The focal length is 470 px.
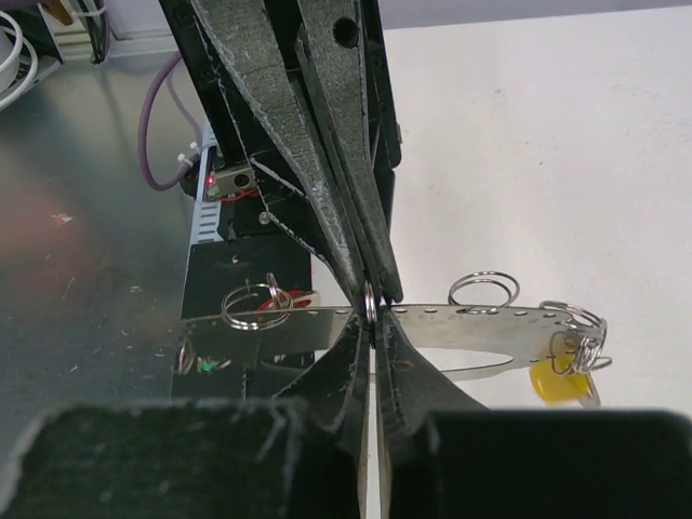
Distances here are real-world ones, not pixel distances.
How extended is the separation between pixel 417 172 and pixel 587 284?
0.22m

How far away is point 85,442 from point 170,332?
449mm

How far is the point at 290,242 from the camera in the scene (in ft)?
1.62

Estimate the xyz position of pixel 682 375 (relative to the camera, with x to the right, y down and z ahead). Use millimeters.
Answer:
(293, 101, 382)

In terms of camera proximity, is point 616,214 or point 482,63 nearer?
point 616,214

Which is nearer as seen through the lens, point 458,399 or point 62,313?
point 458,399

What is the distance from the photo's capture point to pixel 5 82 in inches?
24.17

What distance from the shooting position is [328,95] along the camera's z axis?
14.0 cm

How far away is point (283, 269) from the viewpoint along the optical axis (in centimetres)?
47.7

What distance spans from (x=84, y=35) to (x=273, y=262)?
0.48m

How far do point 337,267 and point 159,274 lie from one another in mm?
394

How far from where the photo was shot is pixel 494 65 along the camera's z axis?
62.5 cm

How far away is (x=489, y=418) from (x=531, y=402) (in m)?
0.40

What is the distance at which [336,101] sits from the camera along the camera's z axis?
0.462 ft

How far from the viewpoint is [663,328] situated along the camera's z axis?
1.333 ft

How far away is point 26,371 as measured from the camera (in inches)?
17.52

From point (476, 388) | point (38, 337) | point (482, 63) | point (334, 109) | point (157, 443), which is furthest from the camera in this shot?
point (482, 63)

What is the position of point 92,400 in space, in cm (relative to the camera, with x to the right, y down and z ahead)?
(-22.2, 12.4, 42.3)

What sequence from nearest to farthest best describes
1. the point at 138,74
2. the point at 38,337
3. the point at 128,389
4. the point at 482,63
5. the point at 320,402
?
the point at 320,402, the point at 128,389, the point at 38,337, the point at 482,63, the point at 138,74

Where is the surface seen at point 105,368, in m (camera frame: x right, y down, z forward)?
(-0.219, 0.099, 0.439)

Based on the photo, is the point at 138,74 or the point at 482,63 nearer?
the point at 482,63

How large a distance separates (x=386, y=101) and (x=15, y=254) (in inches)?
19.64

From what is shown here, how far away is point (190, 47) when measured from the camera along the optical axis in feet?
0.55
